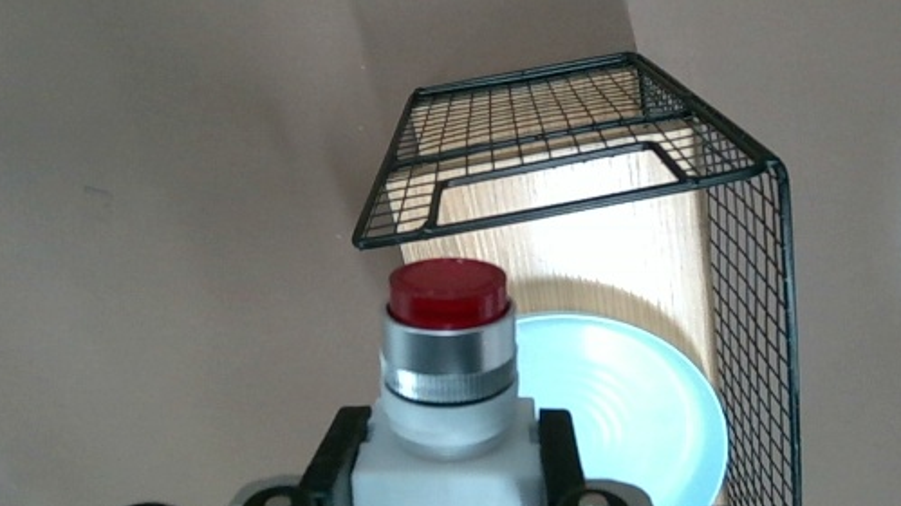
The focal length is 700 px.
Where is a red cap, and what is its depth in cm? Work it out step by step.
Pixel: (441, 291)
Opposite edges: (390, 294), (506, 294)
Size in the image = 506 - 390 = 116 px
Real size ≈ 2.3 cm
Distance = focal length × real size / size in the image = 700 × 2.3 / 116 = 13.9 cm
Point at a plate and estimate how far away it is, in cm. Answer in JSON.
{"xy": [645, 409], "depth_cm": 38.4}
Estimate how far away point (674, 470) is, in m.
0.398
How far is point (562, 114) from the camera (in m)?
0.364
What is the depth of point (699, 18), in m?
0.467
